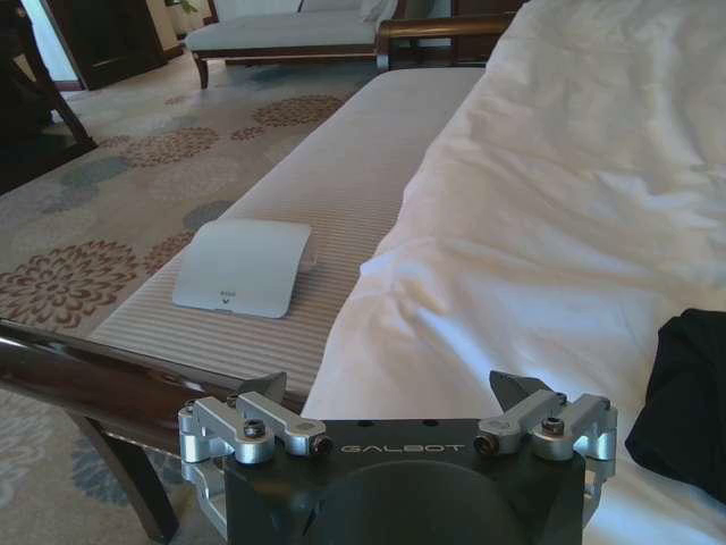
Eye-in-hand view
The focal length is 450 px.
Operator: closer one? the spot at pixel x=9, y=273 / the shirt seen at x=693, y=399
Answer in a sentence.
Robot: The shirt seen at x=693, y=399 is nearer.
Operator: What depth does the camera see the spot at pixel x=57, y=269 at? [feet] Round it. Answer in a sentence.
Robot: It's 5 feet away.
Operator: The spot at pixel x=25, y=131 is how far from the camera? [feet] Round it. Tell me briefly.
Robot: 8 feet or so.
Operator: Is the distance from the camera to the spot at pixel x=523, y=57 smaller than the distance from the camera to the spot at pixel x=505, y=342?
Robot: no
